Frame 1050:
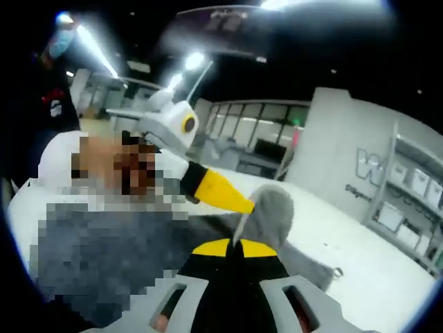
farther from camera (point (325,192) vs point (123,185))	point (325,192)
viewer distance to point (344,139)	74.4 inches
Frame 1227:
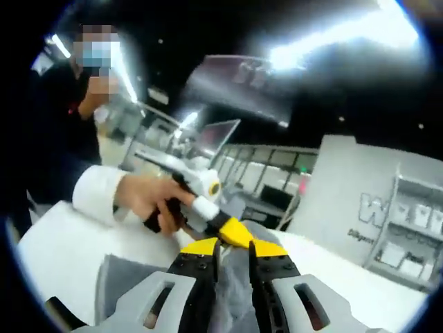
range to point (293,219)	95.5 inches
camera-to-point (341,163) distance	83.2 inches
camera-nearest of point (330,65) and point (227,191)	point (330,65)
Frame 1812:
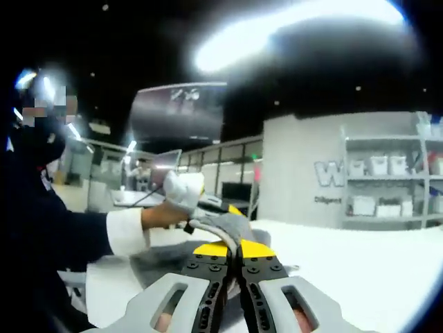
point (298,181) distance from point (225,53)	97.3 inches
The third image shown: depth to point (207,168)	201.9 inches
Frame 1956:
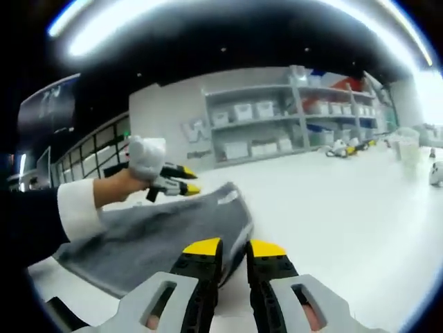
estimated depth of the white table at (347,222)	5.9 inches
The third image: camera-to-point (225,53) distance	54.4 inches
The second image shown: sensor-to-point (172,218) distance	8.8 inches
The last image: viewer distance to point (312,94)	93.7 inches
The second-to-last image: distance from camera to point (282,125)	112.8 inches
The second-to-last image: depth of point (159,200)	23.5 inches
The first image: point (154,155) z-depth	4.6 inches
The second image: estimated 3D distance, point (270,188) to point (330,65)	118.5 inches
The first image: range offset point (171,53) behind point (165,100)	11.5 inches
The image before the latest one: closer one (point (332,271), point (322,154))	point (332,271)
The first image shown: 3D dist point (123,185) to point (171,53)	26.9 inches
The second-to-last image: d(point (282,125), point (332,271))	117.7 inches
